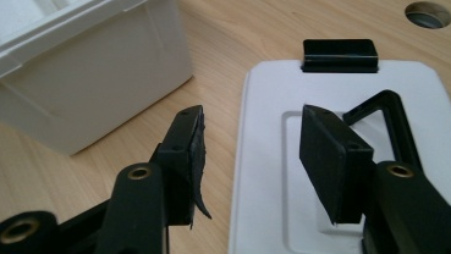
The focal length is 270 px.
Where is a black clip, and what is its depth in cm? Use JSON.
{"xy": [339, 55], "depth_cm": 24.2}
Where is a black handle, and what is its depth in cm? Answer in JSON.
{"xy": [394, 112], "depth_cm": 17.6}
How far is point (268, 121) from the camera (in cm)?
22.7
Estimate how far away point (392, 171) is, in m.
0.068
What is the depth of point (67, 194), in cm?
23.7
